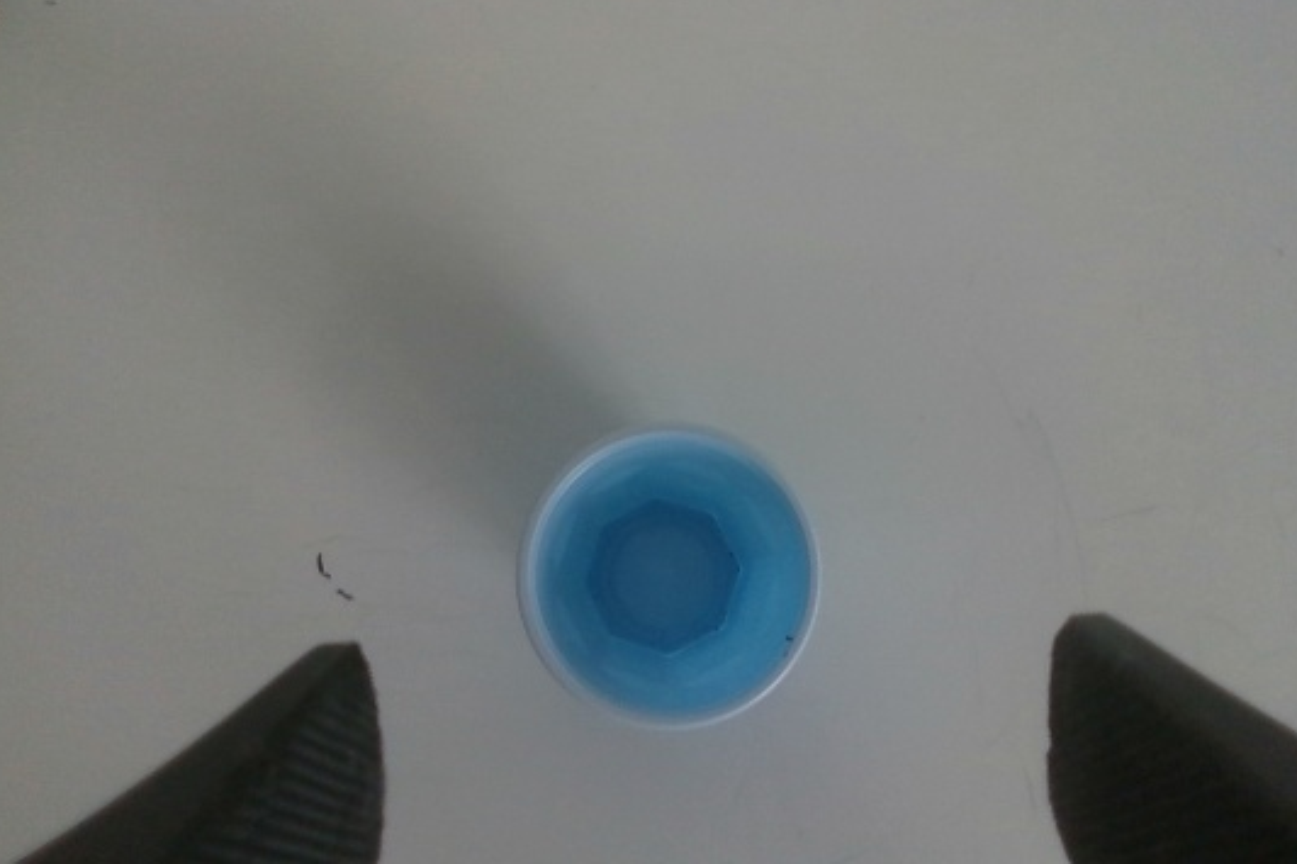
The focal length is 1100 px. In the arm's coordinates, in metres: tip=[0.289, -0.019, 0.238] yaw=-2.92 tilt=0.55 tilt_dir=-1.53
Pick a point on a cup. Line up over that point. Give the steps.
Cup: at (667, 575)
Going straight down, the gripper lands at: (637, 658)
Error right in the image ≈ 0.011 m
Error up in the image ≈ 0.024 m
Image right, in the arm's axes = (cos(yaw), sin(yaw)) = (cos(-2.92), sin(-2.92)) = (-0.976, -0.220)
Image up, in the arm's axes = (-sin(yaw), cos(yaw)) = (0.220, -0.976)
Move = error right · image right + error up · image up = 0.011 · (-0.976, -0.220) + 0.024 · (0.220, -0.976) = (-0.005, -0.026) m
Goal = tip + move = (0.289, -0.019) + (-0.005, -0.026) = (0.284, -0.045) m
Length of the move = √((-0.005)² + (-0.026)²) = 0.026 m
Lined up to begin with (within 0.02 m)? 0.026 ≥ 0.02, so no
